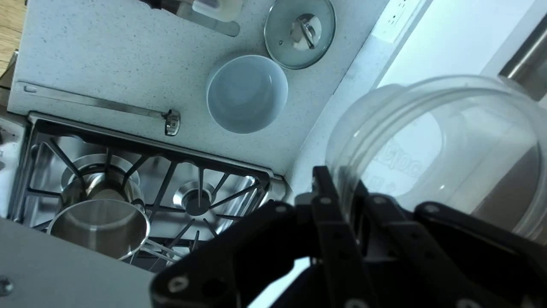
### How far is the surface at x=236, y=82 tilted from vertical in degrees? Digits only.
84

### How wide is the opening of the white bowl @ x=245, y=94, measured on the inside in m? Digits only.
0.167

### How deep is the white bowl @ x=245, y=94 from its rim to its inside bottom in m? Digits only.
0.055

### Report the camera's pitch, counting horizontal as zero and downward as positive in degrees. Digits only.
49

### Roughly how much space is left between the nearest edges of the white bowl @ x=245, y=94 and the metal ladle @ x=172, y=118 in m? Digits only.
0.059

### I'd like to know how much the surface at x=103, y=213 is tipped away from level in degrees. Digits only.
5

